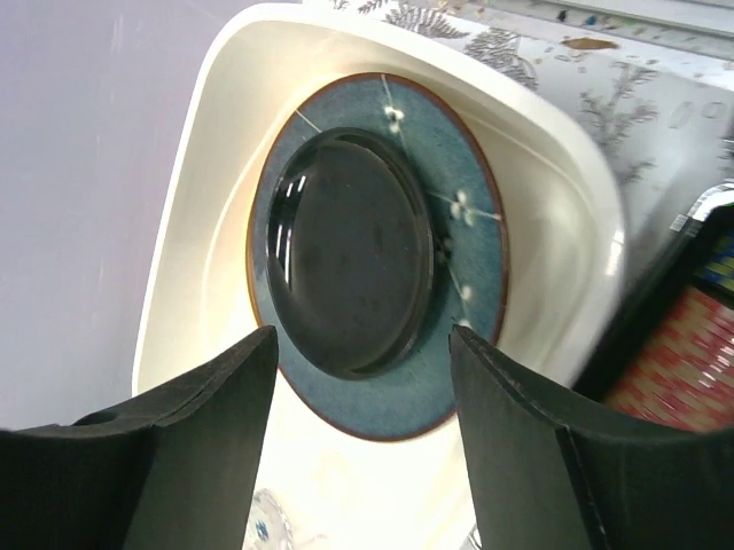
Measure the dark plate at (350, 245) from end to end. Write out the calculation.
Physical size: about 15.0 cm
Edges: (349, 128), (349, 378)
Apparent size = 378 - 128 = 250 px
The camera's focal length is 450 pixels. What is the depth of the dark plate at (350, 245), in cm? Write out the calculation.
Depth = focal length * physical size / apparent size = 450 * 15.0 / 250 = 27.0 cm
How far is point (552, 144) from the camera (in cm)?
15.8
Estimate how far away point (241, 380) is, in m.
0.11
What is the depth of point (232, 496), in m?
0.10
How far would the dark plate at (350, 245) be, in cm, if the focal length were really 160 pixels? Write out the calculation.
Depth = focal length * physical size / apparent size = 160 * 15.0 / 250 = 9.6 cm
